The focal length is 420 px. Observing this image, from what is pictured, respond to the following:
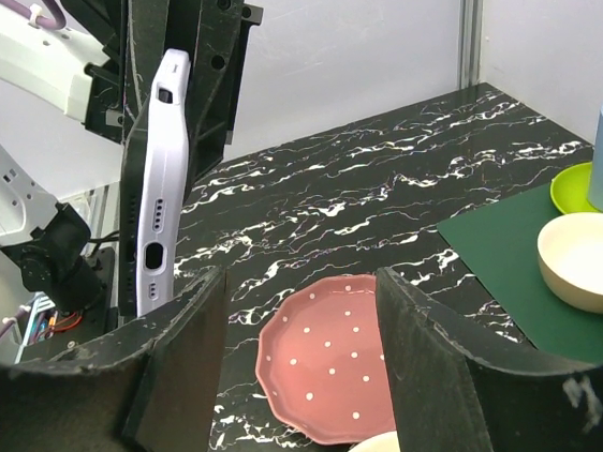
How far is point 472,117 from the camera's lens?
0.759m

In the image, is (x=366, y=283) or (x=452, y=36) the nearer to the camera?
(x=366, y=283)

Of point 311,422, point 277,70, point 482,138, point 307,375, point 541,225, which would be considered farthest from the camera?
point 277,70

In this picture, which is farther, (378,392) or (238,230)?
(238,230)

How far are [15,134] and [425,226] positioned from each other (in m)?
0.705

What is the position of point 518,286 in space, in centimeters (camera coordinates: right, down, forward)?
(24.6, 6.9, 47.1)

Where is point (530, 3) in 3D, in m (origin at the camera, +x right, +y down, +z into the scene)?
(0.369, -0.359, 0.660)

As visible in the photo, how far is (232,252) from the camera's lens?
2.010ft

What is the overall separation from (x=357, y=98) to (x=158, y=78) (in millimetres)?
721

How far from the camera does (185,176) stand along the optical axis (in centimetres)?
12.5

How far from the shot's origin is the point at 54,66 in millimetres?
329

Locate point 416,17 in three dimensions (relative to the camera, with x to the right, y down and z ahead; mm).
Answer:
(216, -391, 774)

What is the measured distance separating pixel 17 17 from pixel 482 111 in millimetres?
710

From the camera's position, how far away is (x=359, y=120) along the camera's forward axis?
839mm

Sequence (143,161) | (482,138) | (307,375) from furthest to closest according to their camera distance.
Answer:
1. (482,138)
2. (307,375)
3. (143,161)

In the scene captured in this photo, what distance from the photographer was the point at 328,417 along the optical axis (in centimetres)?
39.8

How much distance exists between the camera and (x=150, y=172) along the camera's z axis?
120mm

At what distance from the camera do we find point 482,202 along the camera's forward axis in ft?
1.925

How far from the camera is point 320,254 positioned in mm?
574

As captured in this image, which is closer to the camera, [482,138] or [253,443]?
[253,443]

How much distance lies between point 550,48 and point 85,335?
2.631 feet

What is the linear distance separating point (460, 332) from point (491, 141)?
0.687m

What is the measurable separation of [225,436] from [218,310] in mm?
340
